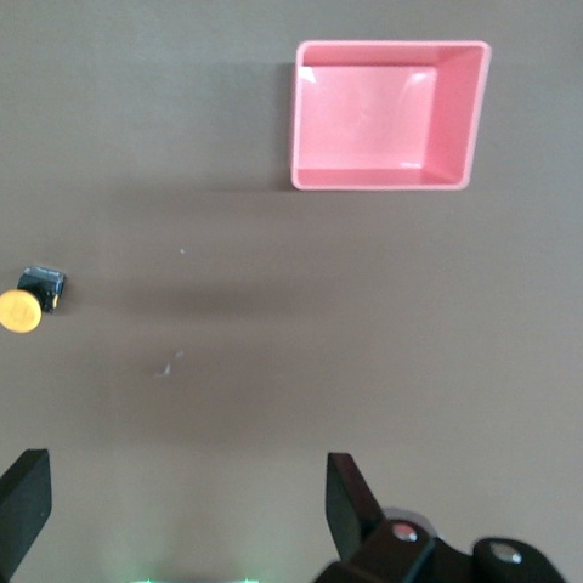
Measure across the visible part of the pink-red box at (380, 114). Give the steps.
Physical span ≈ 14.9 cm
Opposite edges: (291, 114), (479, 116)
Span in pixels = √((479 - 291)² + (116 - 114)²) = 188 px
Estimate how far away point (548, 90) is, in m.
0.43
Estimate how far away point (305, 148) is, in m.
0.44
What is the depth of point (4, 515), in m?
0.12
